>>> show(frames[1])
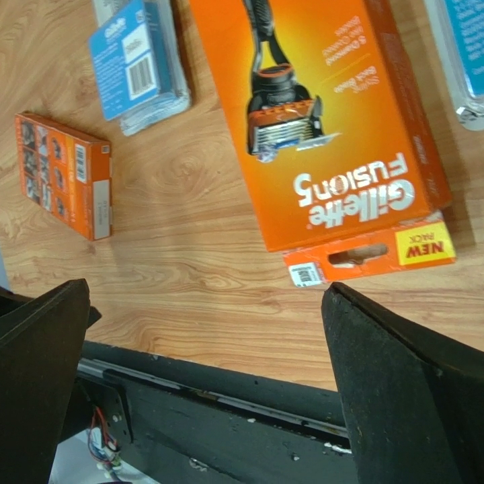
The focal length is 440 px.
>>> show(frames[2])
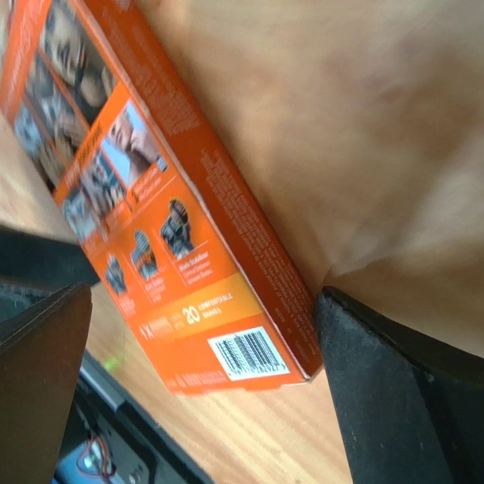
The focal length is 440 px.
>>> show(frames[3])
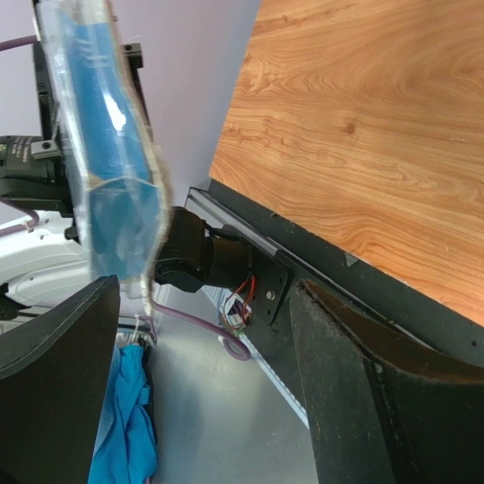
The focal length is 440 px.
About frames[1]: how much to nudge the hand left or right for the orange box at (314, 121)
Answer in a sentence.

In the left-right direction, the orange box at (314, 121) is displaced from the claw by 0.057 m right.

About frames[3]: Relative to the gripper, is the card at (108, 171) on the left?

yes

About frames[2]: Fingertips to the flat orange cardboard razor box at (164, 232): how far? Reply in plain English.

Distance from the fingertips to the flat orange cardboard razor box at (164, 232): 0.025 m.

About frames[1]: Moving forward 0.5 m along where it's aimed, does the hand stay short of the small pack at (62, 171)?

no

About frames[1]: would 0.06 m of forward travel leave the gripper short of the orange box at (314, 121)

yes

